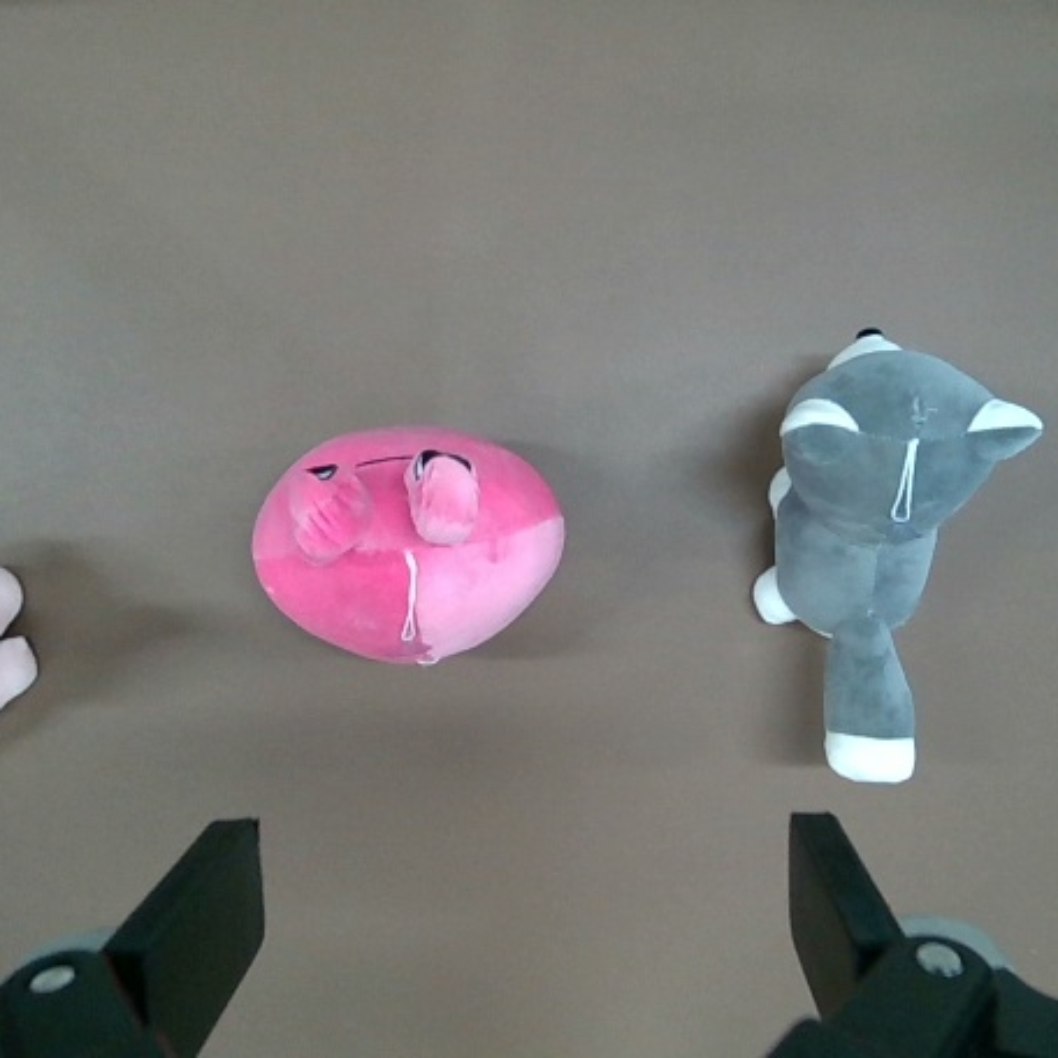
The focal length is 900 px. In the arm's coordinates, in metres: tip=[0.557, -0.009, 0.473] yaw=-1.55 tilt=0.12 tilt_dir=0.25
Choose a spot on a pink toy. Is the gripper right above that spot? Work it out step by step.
Pink toy: pixel (407, 541)
Spot straight below the gripper: (584, 591)
Offset right in the image: about -0.092 m
Offset up in the image: about 0.043 m
Image right, in the arm's axes = (cos(yaw), sin(yaw)) = (cos(-1.55), sin(-1.55)) = (0.021, -1.000)
Image up, in the arm's axes = (-sin(yaw), cos(yaw)) = (1.000, 0.021)
Move = offset right * image right + offset up * image up = -0.092 * (0.021, -1.000) + 0.043 * (1.000, 0.021) = (0.041, 0.093) m
New position = tip + move = (0.557, -0.009) + (0.041, 0.093) = (0.598, 0.084) m
Distance to move = sqrt(0.041^2 + 0.093^2) = 0.102 m
Lined up (within 0.02 m)? 0.102 >= 0.02, so no
